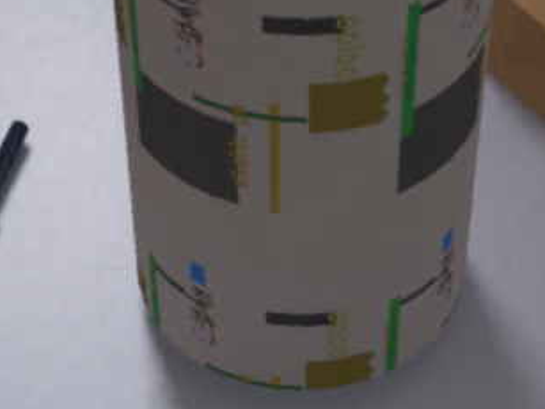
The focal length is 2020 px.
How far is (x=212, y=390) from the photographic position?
45.5 cm

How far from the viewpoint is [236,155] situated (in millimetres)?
394

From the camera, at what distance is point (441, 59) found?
386 millimetres

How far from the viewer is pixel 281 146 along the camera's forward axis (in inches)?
15.33

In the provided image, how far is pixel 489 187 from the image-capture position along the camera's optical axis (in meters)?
0.496

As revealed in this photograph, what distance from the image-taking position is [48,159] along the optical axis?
0.503 meters

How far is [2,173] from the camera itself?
1.617 feet

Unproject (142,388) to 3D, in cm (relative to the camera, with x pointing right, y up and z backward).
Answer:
(-2.9, -4.2, -45.5)

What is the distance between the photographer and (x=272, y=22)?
365 mm

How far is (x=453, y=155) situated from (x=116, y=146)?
120 millimetres

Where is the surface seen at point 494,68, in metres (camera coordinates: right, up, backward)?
(0.057, 0.035, -0.519)

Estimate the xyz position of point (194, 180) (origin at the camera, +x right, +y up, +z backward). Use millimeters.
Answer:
(-16, 5, -406)

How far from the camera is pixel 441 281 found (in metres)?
0.443
